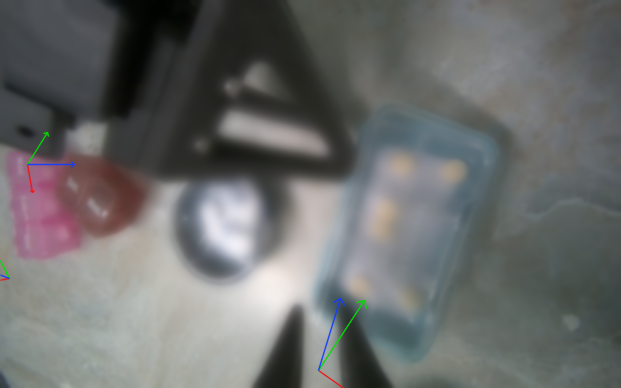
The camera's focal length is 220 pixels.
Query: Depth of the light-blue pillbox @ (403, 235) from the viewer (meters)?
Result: Somewhere near 0.125 m.
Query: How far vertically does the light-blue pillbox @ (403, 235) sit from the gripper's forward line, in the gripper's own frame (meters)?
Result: Estimate: 0.011 m up.
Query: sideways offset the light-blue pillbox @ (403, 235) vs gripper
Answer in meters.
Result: Probably 0.049 m right.
